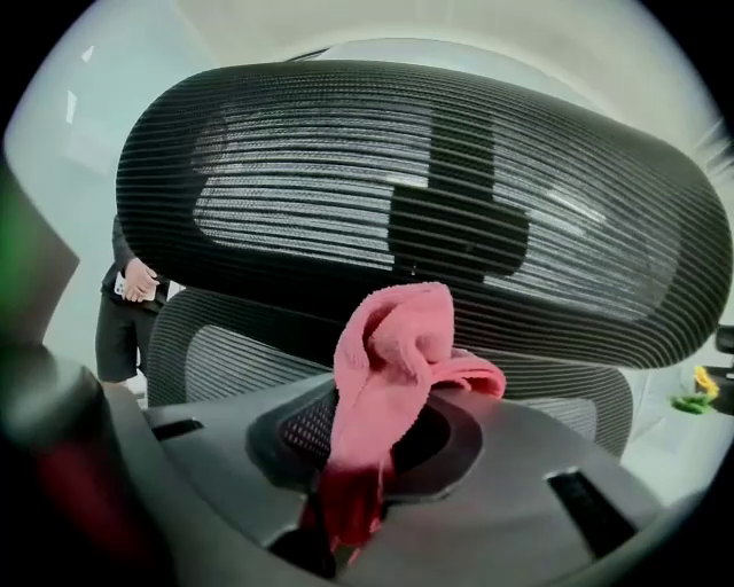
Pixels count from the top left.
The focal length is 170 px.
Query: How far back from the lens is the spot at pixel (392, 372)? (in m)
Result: About 0.078 metres.
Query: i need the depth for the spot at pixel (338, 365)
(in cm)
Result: About 7.6 centimetres.
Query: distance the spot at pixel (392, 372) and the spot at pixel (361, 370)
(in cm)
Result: About 1.5 centimetres.
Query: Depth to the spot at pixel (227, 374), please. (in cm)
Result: About 12.5 centimetres.
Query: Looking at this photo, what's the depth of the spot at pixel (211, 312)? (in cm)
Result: About 13.5 centimetres.
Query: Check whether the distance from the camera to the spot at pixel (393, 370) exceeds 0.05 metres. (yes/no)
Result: Yes.
